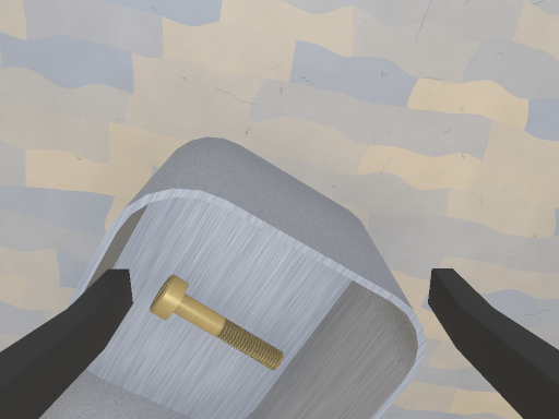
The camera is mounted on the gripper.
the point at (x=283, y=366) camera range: 0.27 metres
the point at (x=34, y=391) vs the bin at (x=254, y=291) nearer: the point at (x=34, y=391)
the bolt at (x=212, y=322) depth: 0.23 metres
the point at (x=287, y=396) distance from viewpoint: 0.25 metres
